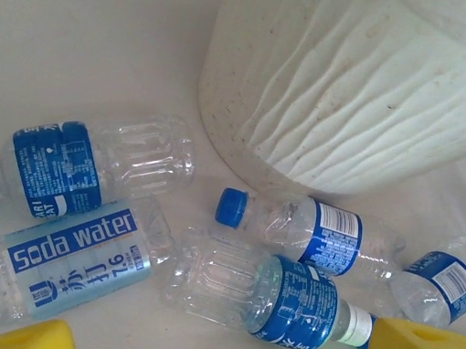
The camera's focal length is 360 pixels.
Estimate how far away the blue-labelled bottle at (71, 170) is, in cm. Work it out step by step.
Actual span: about 6.1 cm
Endpoints: (63, 123), (78, 212)
Apparent span = sqrt((78 - 63)^2 + (212 - 123)^2) = 90 px
Depth = focal length * actual span / apparent span = 360 * 6.1 / 90 = 24.4 cm
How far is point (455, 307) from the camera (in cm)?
29.3
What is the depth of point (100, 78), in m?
0.327
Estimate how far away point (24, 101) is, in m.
0.299
